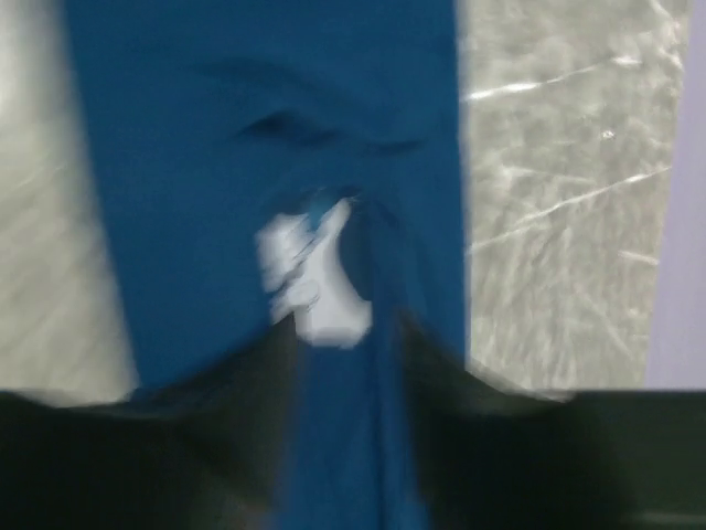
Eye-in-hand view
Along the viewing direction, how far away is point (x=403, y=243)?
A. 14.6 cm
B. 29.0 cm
B. 29.0 cm
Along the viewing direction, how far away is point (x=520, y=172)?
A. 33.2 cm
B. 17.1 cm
A. 33.2 cm
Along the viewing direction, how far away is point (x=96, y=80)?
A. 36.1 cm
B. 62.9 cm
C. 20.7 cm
C. 20.7 cm
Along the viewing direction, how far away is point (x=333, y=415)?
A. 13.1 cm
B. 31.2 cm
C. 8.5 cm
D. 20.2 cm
B. 31.2 cm
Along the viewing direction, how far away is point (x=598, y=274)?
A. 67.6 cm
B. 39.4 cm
B. 39.4 cm
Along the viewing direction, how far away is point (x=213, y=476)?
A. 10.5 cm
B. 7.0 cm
B. 7.0 cm
